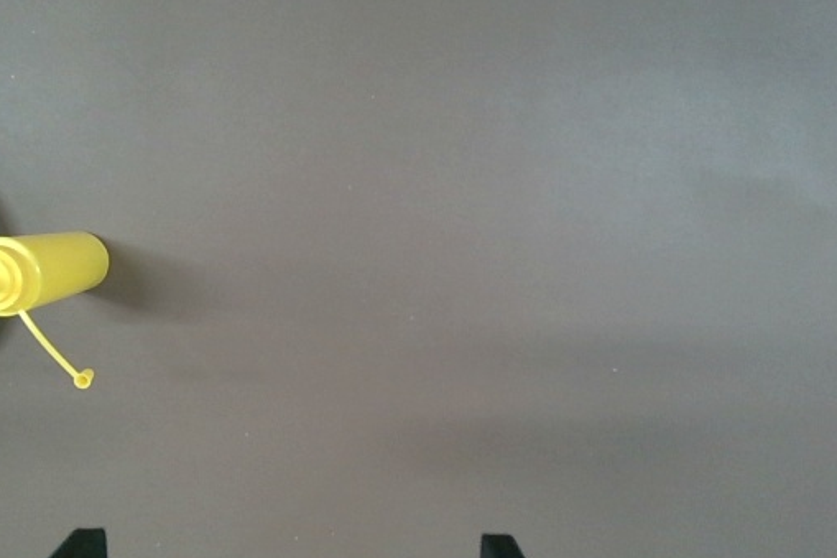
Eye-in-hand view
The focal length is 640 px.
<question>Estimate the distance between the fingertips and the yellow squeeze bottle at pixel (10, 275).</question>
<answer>11.1 in.</answer>
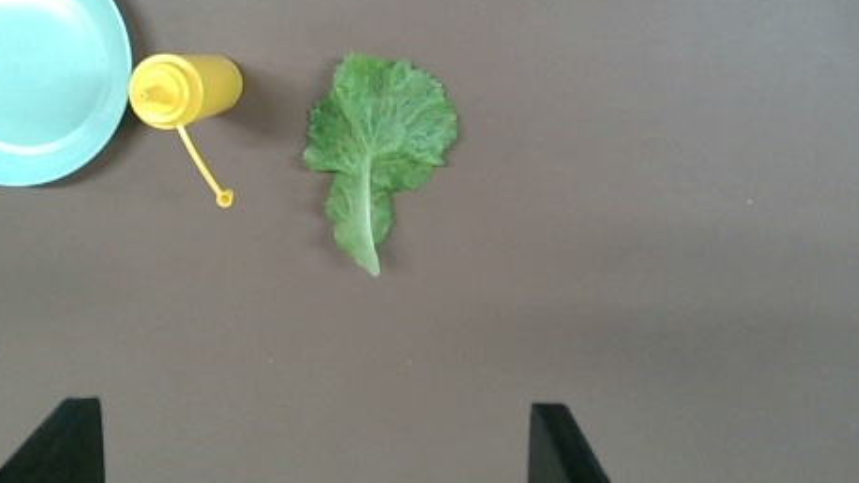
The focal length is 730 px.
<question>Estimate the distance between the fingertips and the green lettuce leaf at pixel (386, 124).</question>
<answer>16.8 in.</answer>
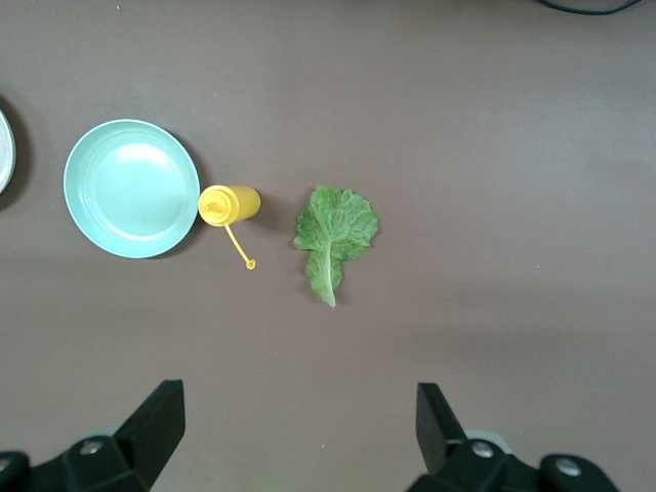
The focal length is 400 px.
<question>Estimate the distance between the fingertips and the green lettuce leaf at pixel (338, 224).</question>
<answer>16.8 in.</answer>
